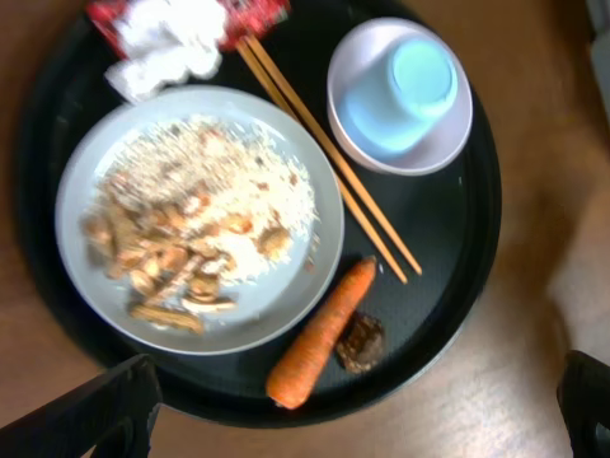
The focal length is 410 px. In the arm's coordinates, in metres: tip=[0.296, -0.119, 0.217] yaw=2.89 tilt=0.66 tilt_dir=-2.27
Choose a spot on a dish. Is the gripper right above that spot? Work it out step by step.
Dish: at (275, 297)
Spot straight below the gripper: (263, 313)
Gap right in the image ≈ 0.008 m
Gap up in the image ≈ 0.012 m
Image right, in the arm's axes = (cos(yaw), sin(yaw)) = (cos(2.89), sin(2.89)) = (-0.969, 0.249)
Image up, in the arm's axes = (-sin(yaw), cos(yaw)) = (-0.249, -0.969)
Move = gap right × image right + gap up × image up = 0.008 × (-0.969, 0.249) + 0.012 × (-0.249, -0.969) = (-0.011, -0.010) m
Goal = tip + move = (0.296, -0.119) + (-0.011, -0.010) = (0.285, -0.129) m
Length of the move = √((-0.011)² + (-0.010)²) = 0.015 m
Lined up (within 0.02 m)? 0.015 < 0.02, so yes
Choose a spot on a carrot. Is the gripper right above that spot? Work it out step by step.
Carrot: at (300, 367)
Spot straight below the gripper: (263, 313)
Gap right in the image ≈ 0.024 m
Gap up in the image ≈ -0.035 m
Image right, in the arm's axes = (cos(yaw), sin(yaw)) = (cos(2.89), sin(2.89)) = (-0.969, 0.249)
Image up, in the arm's axes = (-sin(yaw), cos(yaw)) = (-0.249, -0.969)
Move = gap right × image right + gap up × image up = 0.024 × (-0.969, 0.249) + (-0.035) × (-0.249, -0.969) = (-0.015, 0.040) m
Goal = tip + move = (0.296, -0.119) + (-0.015, 0.040) = (0.281, -0.079) m
Length of the move = √((-0.015)² + 0.040²) = 0.043 m
Lined up (within 0.02 m)? 0.043 ≥ 0.02, so no
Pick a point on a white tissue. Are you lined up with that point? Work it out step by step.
White tissue: at (170, 31)
Spot straight below the gripper: (263, 313)
Gap right in the image ≈ -0.073 m
Gap up in the image ≈ 0.194 m
Image right, in the arm's axes = (cos(yaw), sin(yaw)) = (cos(2.89), sin(2.89)) = (-0.969, 0.249)
Image up, in the arm's axes = (-sin(yaw), cos(yaw)) = (-0.249, -0.969)
Move = gap right × image right + gap up × image up = -0.073 × (-0.969, 0.249) + 0.194 × (-0.249, -0.969) = (0.022, -0.206) m
Goal = tip + move = (0.296, -0.119) + (0.022, -0.206) = (0.318, -0.325) m
Length of the move = √(0.022² + (-0.206)²) = 0.207 m
Lined up (within 0.02 m)? 0.207 ≥ 0.02, so no
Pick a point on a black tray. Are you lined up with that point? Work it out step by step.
Black tray: at (441, 208)
Spot straight below the gripper: (263, 313)
Gap right in the image ≈ 0.155 m
Gap up in the image ≈ 0.091 m
Image right, in the arm's axes = (cos(yaw), sin(yaw)) = (cos(2.89), sin(2.89)) = (-0.969, 0.249)
Image up, in the arm's axes = (-sin(yaw), cos(yaw)) = (-0.249, -0.969)
Move = gap right × image right + gap up × image up = 0.155 × (-0.969, 0.249) + 0.091 × (-0.249, -0.969) = (-0.173, -0.050) m
Goal = tip + move = (0.296, -0.119) + (-0.173, -0.050) = (0.123, -0.169) m
Length of the move = √((-0.173)² + (-0.050)²) = 0.180 m
Lined up (within 0.02 m)? 0.180 ≥ 0.02, so no
